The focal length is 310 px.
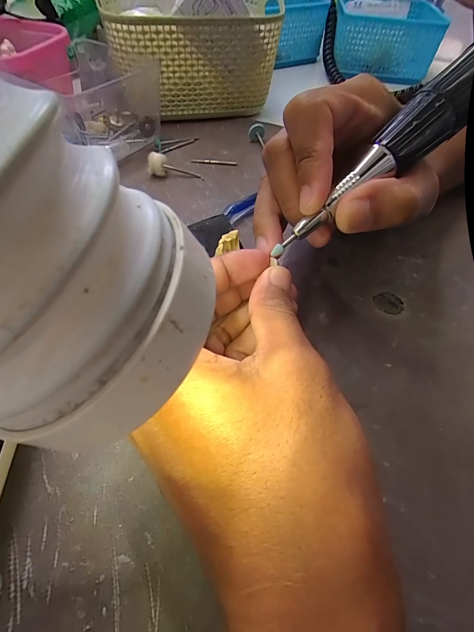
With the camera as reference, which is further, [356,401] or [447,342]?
[447,342]

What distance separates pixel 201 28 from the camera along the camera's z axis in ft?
0.867

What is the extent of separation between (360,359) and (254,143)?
0.796 ft

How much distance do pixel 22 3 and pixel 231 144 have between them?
304 mm

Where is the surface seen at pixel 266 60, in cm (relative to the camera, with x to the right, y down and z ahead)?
(2.9, -24.8, 30.1)

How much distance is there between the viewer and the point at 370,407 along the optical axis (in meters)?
0.159

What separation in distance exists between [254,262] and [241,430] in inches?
3.13

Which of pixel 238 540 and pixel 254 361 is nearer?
pixel 238 540

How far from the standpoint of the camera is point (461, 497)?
5.42 inches

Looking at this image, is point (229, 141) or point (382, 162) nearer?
point (382, 162)

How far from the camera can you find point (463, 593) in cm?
11.9

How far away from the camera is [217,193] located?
260mm

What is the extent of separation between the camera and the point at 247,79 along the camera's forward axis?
307 mm

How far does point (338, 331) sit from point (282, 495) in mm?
126

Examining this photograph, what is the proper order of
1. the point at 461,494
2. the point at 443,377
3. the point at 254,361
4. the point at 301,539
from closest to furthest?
the point at 301,539
the point at 254,361
the point at 461,494
the point at 443,377

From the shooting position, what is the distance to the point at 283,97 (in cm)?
45.3

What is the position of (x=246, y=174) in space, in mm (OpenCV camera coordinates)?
(8, -126, 277)

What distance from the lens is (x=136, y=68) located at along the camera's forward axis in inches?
10.95

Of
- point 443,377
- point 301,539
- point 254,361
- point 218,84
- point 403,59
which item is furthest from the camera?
point 403,59

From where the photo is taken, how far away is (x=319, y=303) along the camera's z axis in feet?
0.648

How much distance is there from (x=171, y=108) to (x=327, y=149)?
9.86 inches

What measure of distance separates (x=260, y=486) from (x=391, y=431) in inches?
4.08

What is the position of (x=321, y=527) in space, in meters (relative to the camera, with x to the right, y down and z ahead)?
(0.019, 0.048, 0.072)
